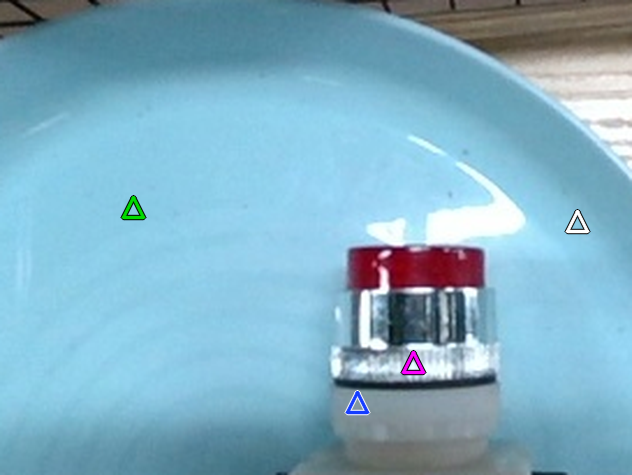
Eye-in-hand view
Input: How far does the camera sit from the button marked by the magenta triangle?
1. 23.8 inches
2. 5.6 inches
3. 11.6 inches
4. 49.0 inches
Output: 2
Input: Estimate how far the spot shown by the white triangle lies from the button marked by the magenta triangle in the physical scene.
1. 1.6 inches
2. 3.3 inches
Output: 1
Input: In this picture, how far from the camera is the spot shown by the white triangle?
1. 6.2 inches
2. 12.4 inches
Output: 1
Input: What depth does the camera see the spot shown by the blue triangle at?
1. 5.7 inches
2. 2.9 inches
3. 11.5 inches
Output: 1
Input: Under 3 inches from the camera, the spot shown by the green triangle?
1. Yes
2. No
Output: 2
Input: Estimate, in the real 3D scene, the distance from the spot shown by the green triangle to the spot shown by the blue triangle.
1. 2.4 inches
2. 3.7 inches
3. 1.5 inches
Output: 1
